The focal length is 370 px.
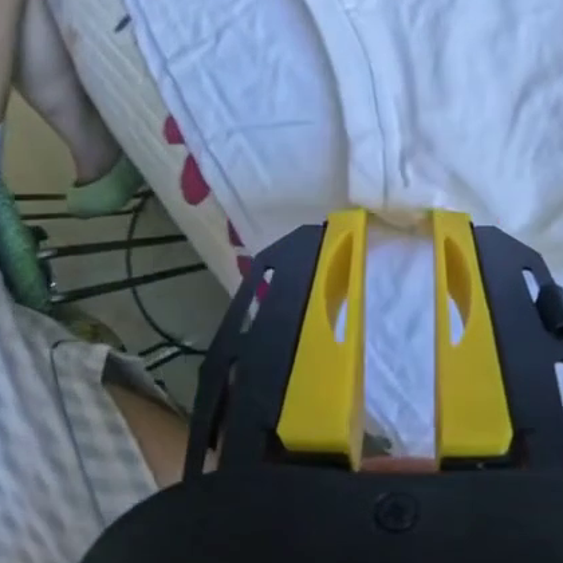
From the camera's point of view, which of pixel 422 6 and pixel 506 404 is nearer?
pixel 506 404

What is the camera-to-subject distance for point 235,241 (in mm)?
217

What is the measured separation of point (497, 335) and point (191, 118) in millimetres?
200

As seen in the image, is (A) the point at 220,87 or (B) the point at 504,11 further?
(A) the point at 220,87

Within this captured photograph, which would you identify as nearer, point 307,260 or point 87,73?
point 307,260

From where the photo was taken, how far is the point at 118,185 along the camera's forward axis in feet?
1.86

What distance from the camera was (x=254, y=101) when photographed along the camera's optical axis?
0.605 ft

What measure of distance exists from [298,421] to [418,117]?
0.14 m

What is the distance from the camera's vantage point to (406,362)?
0.567ft

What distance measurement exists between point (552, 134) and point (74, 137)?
24.24 inches

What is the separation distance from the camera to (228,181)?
20.4cm

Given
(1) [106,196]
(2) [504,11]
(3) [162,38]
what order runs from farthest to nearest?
(1) [106,196] > (3) [162,38] > (2) [504,11]

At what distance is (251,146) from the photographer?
0.19 meters

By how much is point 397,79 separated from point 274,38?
0.07 metres

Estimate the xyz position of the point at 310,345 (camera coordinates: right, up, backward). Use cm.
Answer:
(0.6, -1.3, -8.0)

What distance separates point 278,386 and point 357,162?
0.396 feet

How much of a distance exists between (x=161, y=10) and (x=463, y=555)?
28.5 cm

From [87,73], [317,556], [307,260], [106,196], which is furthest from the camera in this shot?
[106,196]

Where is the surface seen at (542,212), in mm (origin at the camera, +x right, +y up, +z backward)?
(113, 28, -134)

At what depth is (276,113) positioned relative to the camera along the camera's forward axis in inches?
7.08

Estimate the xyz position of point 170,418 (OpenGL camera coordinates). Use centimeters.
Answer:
(-8.9, -10.5, -28.6)

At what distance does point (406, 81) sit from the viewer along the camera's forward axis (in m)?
0.15

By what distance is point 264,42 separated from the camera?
176mm
